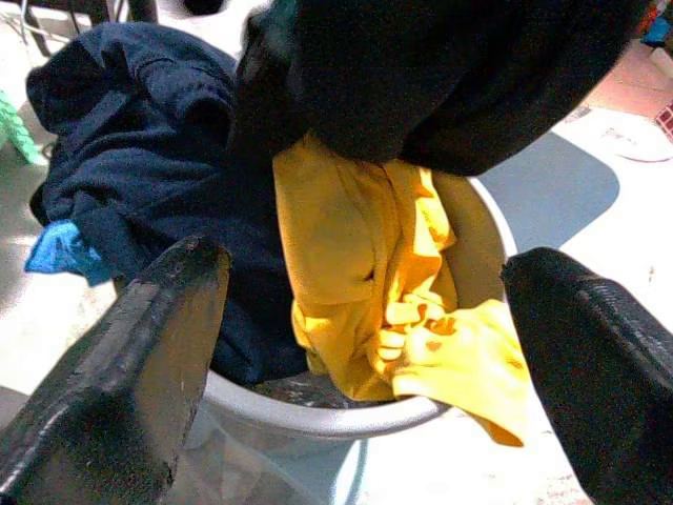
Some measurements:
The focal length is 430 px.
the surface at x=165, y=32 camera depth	0.297 meters.
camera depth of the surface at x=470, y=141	0.221 meters.
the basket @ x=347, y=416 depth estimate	0.257 meters.
